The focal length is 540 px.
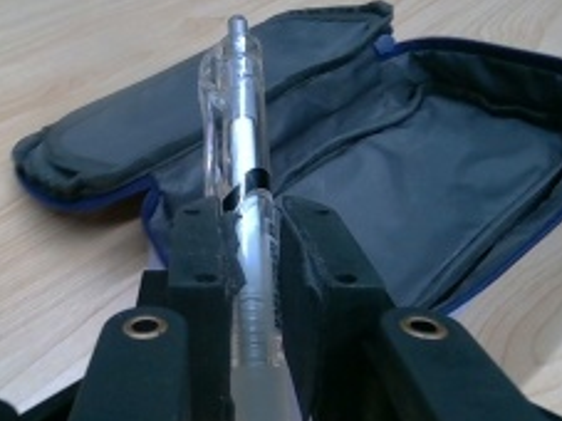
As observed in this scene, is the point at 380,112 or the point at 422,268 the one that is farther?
the point at 380,112

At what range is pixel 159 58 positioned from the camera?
0.354 metres

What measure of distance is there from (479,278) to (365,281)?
133 millimetres

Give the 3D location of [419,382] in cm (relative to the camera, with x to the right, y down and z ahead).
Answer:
(1.5, 2.0, 6.4)

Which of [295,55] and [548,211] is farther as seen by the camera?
[295,55]

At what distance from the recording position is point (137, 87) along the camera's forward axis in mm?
303

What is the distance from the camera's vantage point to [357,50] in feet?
0.962

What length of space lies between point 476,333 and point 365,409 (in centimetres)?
16.0

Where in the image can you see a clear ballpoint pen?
(241, 164)

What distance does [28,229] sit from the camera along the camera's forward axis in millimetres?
242

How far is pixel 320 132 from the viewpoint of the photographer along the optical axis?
0.937 ft

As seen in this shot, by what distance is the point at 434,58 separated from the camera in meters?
0.310

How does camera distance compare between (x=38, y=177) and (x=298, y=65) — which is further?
(x=298, y=65)

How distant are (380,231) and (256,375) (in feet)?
0.538

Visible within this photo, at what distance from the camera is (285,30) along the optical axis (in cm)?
33.2

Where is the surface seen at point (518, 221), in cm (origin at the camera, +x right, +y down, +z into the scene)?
(9.5, 0.5, 23.6)

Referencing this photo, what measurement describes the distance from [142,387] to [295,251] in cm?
4.2

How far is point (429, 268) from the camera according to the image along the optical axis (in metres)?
0.231
